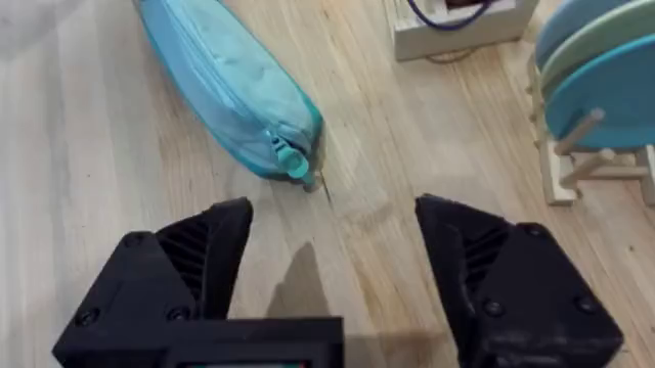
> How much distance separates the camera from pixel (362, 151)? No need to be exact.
Approximately 318 millimeters
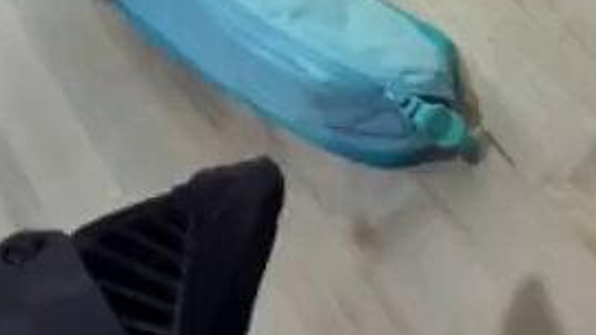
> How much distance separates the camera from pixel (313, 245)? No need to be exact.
Approximately 438 millimeters
